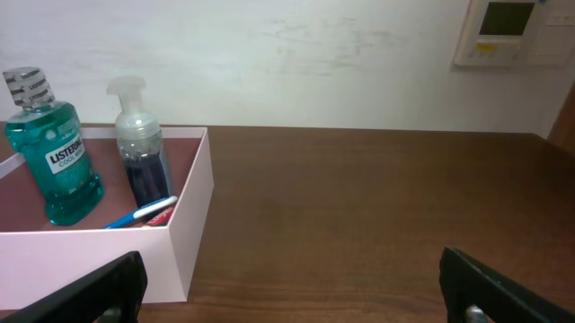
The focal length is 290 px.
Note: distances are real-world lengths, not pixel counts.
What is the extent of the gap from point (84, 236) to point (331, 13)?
509 mm

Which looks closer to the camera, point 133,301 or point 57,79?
point 133,301

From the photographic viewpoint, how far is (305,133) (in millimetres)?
609

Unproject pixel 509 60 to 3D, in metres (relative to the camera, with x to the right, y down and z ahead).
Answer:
(0.429, -0.191, 0.550)

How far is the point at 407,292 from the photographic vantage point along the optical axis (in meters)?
0.283

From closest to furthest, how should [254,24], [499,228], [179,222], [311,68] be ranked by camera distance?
[179,222]
[499,228]
[254,24]
[311,68]

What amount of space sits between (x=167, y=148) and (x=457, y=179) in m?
0.444

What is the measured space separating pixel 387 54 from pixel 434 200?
302 millimetres

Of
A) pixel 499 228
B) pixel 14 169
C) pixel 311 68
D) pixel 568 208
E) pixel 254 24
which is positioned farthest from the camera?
pixel 311 68

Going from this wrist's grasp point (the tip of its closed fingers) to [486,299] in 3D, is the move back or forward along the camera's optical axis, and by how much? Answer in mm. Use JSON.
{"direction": "back", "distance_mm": 23}

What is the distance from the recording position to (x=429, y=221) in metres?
0.375

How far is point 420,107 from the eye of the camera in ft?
2.017

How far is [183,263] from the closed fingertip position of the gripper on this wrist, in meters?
0.200

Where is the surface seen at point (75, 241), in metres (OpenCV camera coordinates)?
(-0.158, 0.062, 0.219)

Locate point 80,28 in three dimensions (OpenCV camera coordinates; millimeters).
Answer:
(-381, -247, 537)

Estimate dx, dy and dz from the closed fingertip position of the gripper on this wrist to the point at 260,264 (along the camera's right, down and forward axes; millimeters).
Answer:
(-26, 75, 214)

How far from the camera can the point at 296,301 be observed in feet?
0.890

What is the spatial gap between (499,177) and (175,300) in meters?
0.508

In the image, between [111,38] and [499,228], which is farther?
[111,38]

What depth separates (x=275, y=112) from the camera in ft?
2.043

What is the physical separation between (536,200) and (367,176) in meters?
0.242

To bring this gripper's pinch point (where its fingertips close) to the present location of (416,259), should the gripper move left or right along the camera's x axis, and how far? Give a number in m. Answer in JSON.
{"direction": "right", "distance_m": 0.145}

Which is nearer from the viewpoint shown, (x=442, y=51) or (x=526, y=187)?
(x=526, y=187)

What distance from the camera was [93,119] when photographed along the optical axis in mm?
627

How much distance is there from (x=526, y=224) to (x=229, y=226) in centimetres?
38.0

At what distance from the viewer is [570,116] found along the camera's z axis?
1.946ft

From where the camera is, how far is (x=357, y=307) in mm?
268
